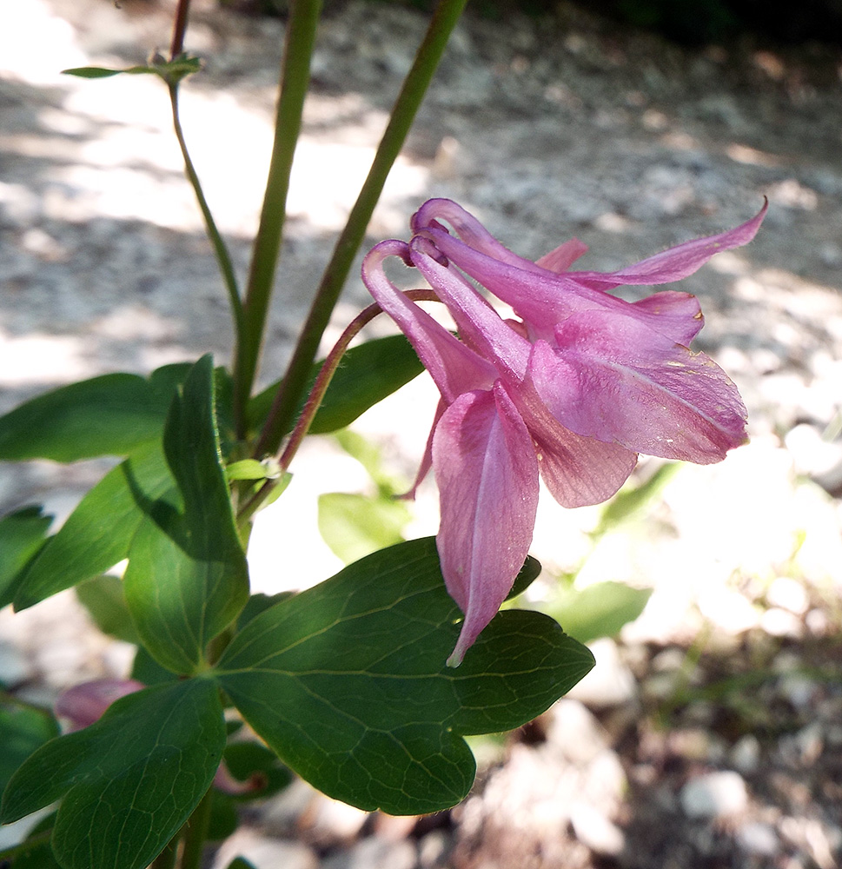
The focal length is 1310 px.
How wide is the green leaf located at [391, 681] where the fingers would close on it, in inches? ~1.0 inches
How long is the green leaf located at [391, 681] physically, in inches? ~1.4 inches
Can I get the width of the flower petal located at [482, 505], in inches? ~0.3 inches
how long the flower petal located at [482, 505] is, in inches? ~0.9 inches
